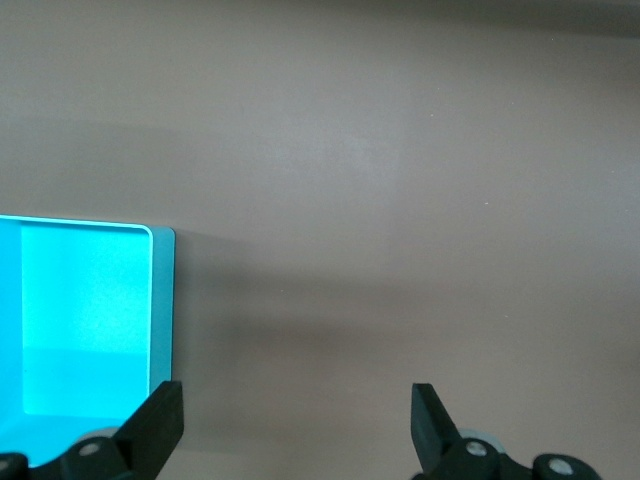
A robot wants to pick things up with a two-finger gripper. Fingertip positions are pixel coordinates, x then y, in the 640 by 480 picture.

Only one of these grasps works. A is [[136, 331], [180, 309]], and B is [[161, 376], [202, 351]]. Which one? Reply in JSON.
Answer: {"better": "A", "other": "finger_hits_object"}

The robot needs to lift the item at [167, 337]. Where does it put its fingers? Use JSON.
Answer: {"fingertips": [[137, 315], [180, 303]]}

